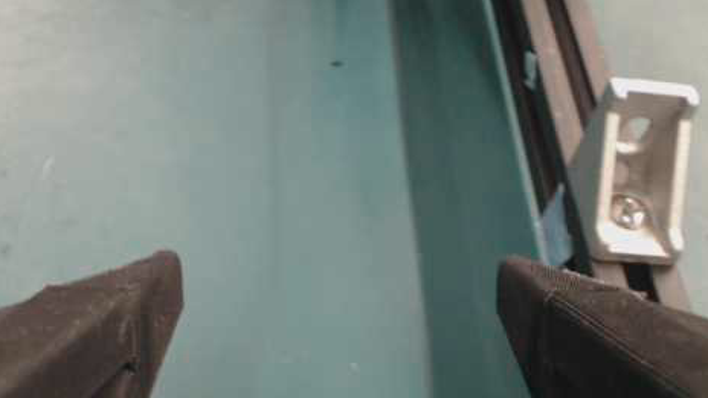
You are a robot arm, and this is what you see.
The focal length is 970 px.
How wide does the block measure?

0.026 metres.

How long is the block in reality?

0.039 metres.

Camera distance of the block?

0.220 metres.

